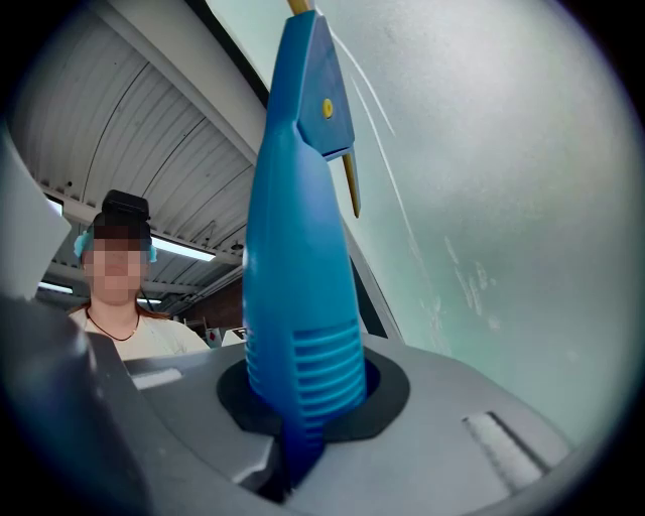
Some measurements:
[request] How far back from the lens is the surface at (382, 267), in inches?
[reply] 22.7 inches.
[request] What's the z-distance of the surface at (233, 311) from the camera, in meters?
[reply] 3.134 meters.
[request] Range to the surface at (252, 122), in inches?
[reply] 36.8 inches.
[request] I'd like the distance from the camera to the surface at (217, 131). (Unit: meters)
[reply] 1.033 meters.
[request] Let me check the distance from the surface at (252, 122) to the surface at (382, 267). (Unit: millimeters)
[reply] 1380 millimeters.
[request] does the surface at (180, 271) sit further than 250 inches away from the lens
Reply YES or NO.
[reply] NO.
